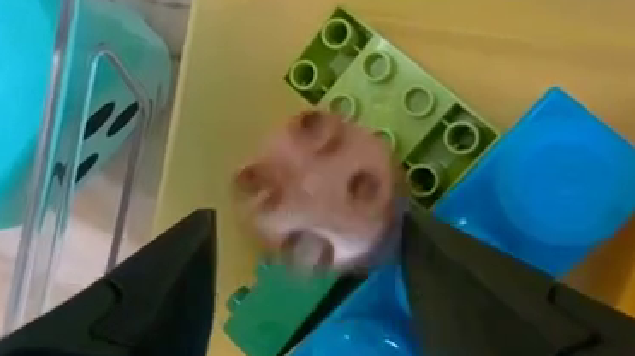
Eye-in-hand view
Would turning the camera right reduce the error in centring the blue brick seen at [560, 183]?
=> Yes
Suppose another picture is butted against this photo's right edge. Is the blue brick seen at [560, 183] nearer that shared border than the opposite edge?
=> Yes
